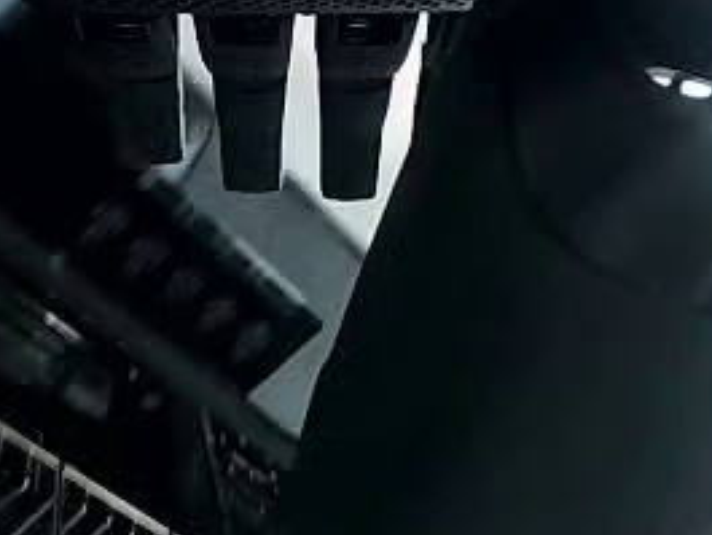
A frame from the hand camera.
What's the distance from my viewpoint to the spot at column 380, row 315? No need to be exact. 0.08 m
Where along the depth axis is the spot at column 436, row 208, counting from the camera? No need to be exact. 0.07 m
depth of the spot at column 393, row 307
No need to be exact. 0.08 m
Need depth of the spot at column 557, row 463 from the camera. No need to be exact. 0.07 m
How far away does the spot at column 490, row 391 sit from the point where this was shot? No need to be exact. 0.07 m
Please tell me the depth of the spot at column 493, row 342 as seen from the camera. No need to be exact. 0.07 m
